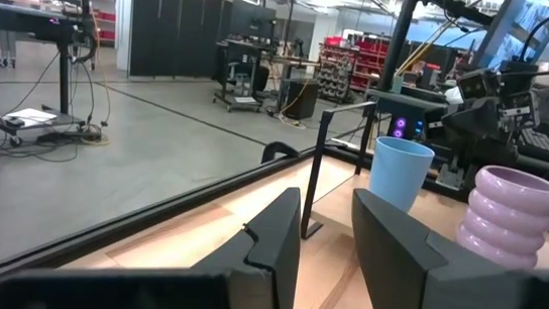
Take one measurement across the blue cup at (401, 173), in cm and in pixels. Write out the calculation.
Real size ≈ 7.2 cm
Edges: (372, 162), (422, 182)
Size in pixels = √((422 - 372)² + (182 - 162)²) = 54 px
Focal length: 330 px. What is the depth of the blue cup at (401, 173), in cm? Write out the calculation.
Depth = focal length × real size / size in pixels = 330 × 7.2 / 54 = 44.0 cm
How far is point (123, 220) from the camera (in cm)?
36.8
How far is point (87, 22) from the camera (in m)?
2.452
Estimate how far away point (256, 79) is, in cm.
445.2
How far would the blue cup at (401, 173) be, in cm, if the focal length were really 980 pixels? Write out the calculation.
Depth = focal length × real size / size in pixels = 980 × 7.2 / 54 = 130.7 cm
